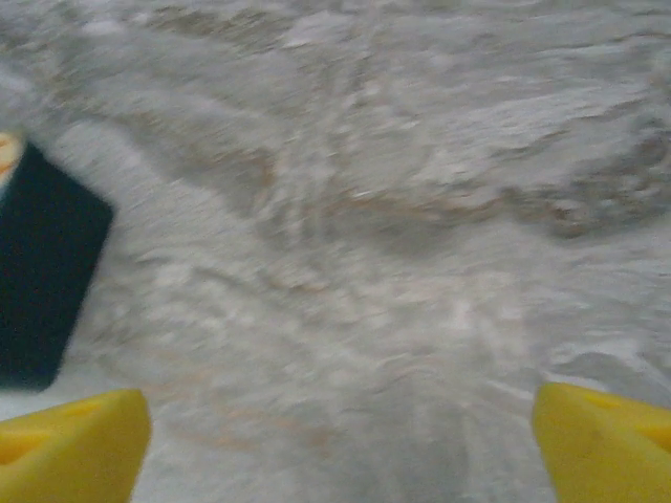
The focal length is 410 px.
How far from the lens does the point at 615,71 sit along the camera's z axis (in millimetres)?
263

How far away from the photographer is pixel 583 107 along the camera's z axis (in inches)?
10.10

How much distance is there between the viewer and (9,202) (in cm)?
19.2

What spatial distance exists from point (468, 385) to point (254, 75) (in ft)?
0.815

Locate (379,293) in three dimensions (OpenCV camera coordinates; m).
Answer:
(0.024, 0.024, 0.231)

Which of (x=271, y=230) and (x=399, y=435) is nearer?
(x=399, y=435)

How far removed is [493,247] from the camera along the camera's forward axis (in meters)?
0.233

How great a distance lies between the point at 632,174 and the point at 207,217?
258mm

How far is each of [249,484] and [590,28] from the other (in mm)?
354

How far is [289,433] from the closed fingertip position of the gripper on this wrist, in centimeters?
13.4

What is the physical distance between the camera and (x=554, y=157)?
0.247m

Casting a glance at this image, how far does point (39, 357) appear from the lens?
0.729 ft

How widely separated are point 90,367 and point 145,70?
217mm

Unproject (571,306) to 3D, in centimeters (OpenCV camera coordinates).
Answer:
(12.6, 2.9, 21.7)

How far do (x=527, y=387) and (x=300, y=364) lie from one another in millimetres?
118

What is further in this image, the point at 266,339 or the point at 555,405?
the point at 266,339

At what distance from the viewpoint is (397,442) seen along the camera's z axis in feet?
0.670

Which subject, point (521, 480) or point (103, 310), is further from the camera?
point (103, 310)

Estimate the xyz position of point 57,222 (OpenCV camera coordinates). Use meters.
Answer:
(-0.153, -0.016, 0.221)

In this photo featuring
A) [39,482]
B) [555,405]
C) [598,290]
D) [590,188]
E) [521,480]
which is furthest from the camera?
[590,188]

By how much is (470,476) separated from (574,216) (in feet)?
0.500

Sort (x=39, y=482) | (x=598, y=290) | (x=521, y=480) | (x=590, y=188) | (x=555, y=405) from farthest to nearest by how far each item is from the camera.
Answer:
(x=590, y=188)
(x=598, y=290)
(x=521, y=480)
(x=555, y=405)
(x=39, y=482)

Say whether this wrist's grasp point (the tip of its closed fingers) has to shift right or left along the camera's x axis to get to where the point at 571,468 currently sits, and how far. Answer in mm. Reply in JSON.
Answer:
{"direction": "right", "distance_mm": 46}

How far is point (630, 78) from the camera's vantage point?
26.0cm

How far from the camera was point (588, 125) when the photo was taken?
252 mm

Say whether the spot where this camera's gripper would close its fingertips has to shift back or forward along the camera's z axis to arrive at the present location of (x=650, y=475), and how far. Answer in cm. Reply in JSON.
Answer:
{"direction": "back", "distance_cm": 3.2}

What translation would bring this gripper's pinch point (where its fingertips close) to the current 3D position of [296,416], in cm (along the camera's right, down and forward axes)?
(-2.2, 5.1, 12.0)
